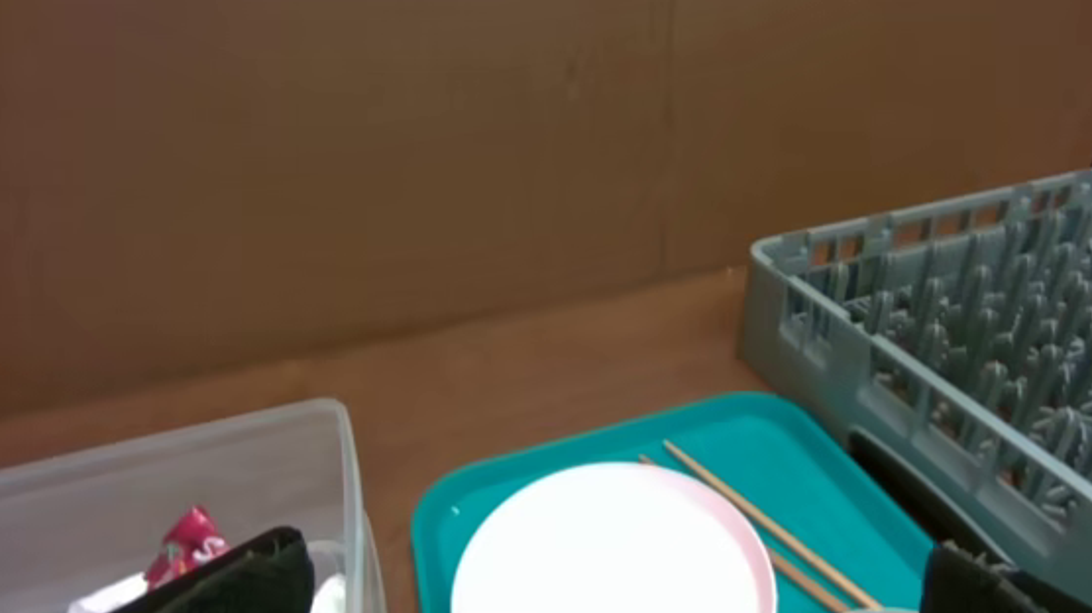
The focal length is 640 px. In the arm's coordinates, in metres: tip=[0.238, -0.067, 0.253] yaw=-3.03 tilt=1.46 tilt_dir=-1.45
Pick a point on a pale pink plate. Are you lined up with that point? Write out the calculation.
Pale pink plate: at (615, 580)
Where the gripper would land if lowered vertically: below the picture
Offset right in the picture ≈ -0.007 m
Offset up in the picture ≈ 0.187 m
Picture right, in the arm's axes = (cos(yaw), sin(yaw)) = (cos(-3.03), sin(-3.03)) = (-0.994, -0.111)
Picture up, in the arm's axes = (-sin(yaw), cos(yaw)) = (0.111, -0.994)
Move = offset right · picture right + offset up · picture up = -0.007 · (-0.994, -0.111) + 0.187 · (0.111, -0.994) = (0.028, -0.185) m
Target = tip + move = (0.238, -0.067) + (0.028, -0.185) = (0.266, -0.252) m
Distance to move = √(0.028² + (-0.185)²) = 0.187 m
Lined up (within 0.02 m)? 0.187 ≥ 0.02, so no
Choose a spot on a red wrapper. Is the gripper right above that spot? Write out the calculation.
Red wrapper: at (193, 543)
Where the gripper would land if lowered vertically: below the picture
Offset right in the picture ≈ -0.210 m
Offset up in the picture ≈ 0.140 m
Picture right, in the arm's axes = (cos(yaw), sin(yaw)) = (cos(-3.03), sin(-3.03)) = (-0.994, -0.111)
Picture up, in the arm's axes = (-sin(yaw), cos(yaw)) = (0.111, -0.994)
Move = offset right · picture right + offset up · picture up = -0.210 · (-0.994, -0.111) + 0.140 · (0.111, -0.994) = (0.224, -0.116) m
Target = tip + move = (0.238, -0.067) + (0.224, -0.116) = (0.462, -0.183) m
Distance to move = √(0.224² + (-0.116)²) = 0.252 m
Lined up (within 0.02 m)? 0.252 ≥ 0.02, so no
